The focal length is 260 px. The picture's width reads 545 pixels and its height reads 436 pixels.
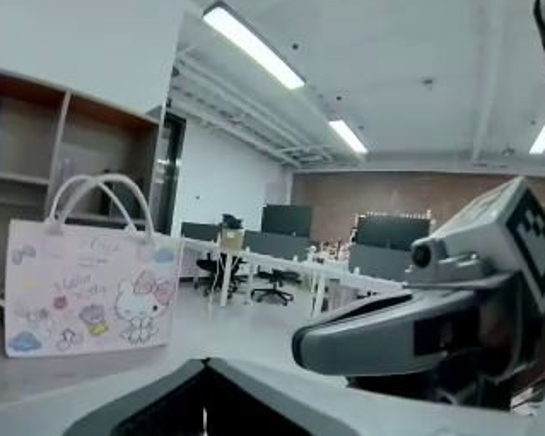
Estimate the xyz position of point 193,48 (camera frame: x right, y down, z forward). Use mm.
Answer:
(-739, -1800, 2377)

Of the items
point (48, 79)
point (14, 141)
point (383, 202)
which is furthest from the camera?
point (383, 202)

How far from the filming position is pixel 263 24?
2.14 meters

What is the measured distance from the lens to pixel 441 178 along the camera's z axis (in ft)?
14.77

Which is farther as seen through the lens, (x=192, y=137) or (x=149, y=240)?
(x=192, y=137)

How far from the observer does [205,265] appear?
3.61 metres

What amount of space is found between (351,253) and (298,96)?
6.455ft

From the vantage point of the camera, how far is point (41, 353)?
30.5cm

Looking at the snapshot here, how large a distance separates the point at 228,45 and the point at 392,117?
2508mm

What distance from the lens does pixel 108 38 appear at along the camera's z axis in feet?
1.93

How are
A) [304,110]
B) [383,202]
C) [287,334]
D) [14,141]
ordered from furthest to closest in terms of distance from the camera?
[383,202] > [304,110] > [287,334] > [14,141]

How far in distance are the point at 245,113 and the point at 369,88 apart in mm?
1841

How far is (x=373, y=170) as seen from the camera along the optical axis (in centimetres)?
506.6

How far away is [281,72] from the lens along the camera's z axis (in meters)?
2.21

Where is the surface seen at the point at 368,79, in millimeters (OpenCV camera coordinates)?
(1160, -1600, 2879)

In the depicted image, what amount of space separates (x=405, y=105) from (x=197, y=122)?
118.39 inches

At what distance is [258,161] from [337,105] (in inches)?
74.81

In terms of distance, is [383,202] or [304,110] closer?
[304,110]

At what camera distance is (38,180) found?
38.7 centimetres

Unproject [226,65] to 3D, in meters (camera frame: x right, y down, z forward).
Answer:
(-0.461, -1.761, 2.731)

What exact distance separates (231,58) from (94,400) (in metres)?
3.15

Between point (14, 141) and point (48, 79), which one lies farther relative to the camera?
point (48, 79)

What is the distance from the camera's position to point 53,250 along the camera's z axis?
13.24 inches
